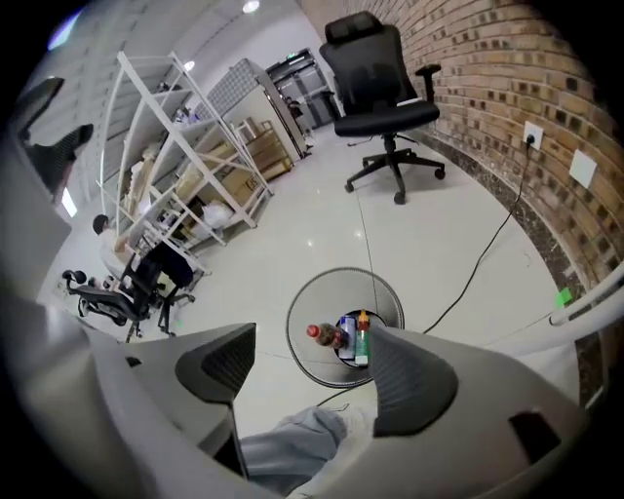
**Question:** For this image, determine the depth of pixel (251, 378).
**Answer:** approximately 48.1 cm

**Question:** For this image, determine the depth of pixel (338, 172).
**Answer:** approximately 127.0 cm

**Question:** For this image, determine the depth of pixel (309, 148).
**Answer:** approximately 253.0 cm

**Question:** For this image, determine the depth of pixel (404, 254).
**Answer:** approximately 55.9 cm

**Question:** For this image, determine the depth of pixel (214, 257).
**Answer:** approximately 129.4 cm

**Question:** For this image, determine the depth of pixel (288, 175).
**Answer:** approximately 184.7 cm

